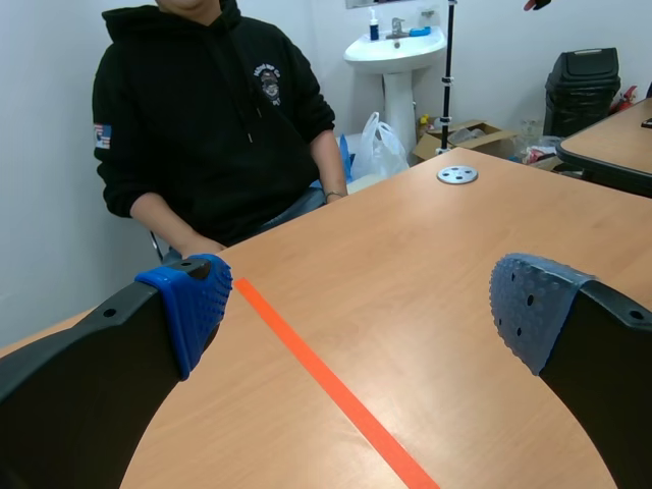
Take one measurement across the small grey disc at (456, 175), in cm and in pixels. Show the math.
Physical size: about 7.5 cm
Edge pixels: (438, 175), (478, 175)
Size in the image = 478 - 438 = 40 px
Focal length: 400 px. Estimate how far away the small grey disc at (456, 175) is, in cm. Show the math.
Depth = focal length * physical size / size in the image = 400 * 7.5 / 40 = 75.0 cm
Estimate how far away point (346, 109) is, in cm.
254.6
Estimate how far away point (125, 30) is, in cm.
73.8
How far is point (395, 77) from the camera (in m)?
2.212
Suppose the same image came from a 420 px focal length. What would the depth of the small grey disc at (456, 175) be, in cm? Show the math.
Depth = focal length * physical size / size in the image = 420 * 7.5 / 40 = 78.8 cm
